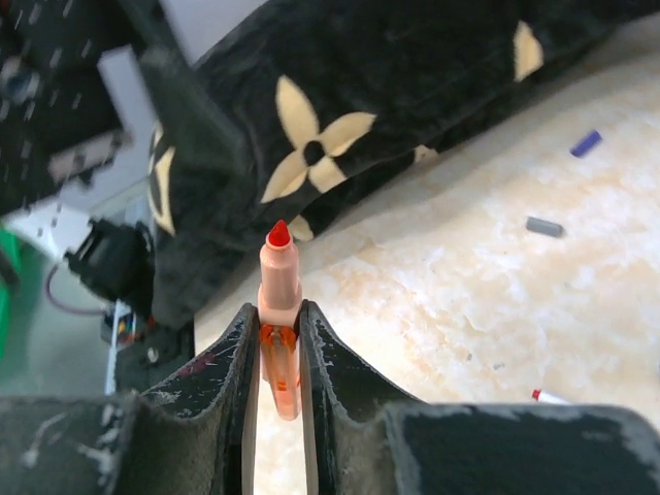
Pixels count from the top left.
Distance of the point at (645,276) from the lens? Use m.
0.400 metres
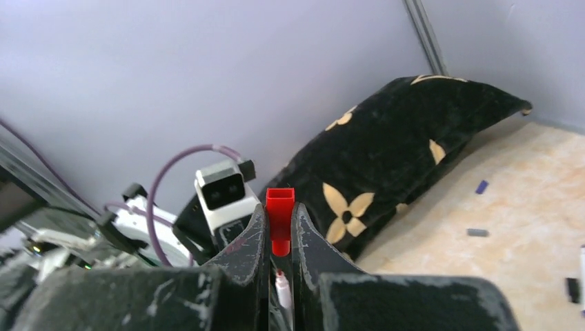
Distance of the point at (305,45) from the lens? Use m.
0.765 metres
